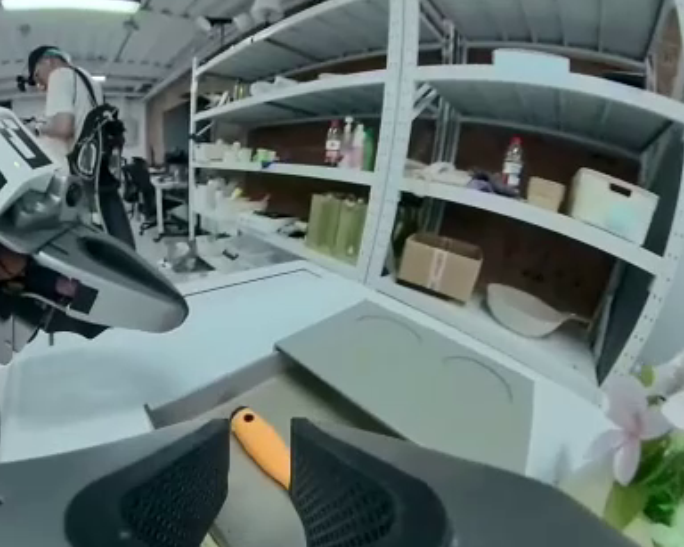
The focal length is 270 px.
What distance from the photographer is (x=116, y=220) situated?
989mm

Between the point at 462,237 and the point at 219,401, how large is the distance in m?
1.55

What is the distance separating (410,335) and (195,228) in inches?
112.60

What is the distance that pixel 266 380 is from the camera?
0.830 feet

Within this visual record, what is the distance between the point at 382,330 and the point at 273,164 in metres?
1.38

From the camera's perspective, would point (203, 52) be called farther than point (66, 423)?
Yes

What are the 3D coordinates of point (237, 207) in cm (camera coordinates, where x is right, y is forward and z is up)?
(-73.6, 183.2, 49.5)

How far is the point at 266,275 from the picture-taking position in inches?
20.99

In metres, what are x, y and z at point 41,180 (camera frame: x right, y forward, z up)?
(-0.177, 0.095, 0.064)

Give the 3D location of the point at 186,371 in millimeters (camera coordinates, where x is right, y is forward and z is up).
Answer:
(-162, 242, -106)

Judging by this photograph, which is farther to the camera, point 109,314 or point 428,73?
point 428,73

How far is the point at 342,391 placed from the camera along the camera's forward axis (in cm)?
21.5

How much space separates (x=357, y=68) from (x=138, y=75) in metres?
4.38

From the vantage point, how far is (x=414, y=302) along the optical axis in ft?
3.59

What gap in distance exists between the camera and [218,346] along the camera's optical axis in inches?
11.63

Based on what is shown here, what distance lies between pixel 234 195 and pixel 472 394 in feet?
6.81

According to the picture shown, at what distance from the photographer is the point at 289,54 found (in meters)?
1.58

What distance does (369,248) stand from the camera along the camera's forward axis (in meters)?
1.18

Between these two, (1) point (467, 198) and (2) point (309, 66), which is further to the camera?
(2) point (309, 66)

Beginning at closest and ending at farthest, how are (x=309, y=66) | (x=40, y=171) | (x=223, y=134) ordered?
(x=40, y=171) < (x=309, y=66) < (x=223, y=134)

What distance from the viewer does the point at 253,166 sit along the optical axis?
5.134 feet

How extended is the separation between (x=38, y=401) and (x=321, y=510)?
28.6cm

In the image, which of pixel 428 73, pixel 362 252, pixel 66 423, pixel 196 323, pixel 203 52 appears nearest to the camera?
pixel 66 423
